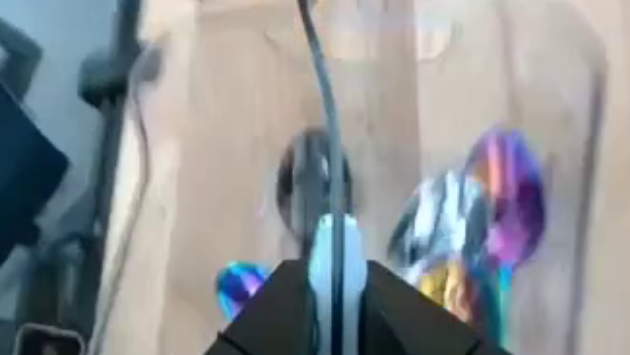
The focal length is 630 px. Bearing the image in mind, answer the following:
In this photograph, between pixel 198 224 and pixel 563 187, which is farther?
pixel 198 224

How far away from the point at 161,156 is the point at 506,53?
0.652 feet

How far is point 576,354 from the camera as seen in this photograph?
25.2 cm

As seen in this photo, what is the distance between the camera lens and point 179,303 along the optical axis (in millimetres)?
327

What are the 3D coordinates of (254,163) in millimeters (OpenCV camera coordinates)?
(-34, -7, 341)

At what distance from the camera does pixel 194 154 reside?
14.18 inches

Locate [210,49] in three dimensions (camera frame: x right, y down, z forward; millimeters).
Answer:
(-66, -79, 385)

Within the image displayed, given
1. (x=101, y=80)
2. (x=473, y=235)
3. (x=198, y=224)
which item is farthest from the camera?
(x=101, y=80)

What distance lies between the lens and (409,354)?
71mm

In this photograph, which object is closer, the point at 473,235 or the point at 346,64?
the point at 473,235

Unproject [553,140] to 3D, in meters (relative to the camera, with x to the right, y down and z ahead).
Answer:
(0.105, -0.016, 0.286)

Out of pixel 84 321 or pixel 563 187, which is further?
pixel 84 321

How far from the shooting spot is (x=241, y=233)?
0.329 m

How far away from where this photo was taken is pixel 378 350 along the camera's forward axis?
3.21 inches

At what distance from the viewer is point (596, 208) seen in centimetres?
26.9

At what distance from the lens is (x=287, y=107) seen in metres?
0.347

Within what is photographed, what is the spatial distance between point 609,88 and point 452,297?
0.392 ft

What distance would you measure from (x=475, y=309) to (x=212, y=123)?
0.187 meters

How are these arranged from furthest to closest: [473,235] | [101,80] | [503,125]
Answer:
[101,80], [503,125], [473,235]

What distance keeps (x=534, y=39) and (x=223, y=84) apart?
17.1 centimetres

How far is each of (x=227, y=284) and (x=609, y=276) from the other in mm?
165

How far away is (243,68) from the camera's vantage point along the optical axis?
0.370 m

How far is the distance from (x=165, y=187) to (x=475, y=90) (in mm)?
178
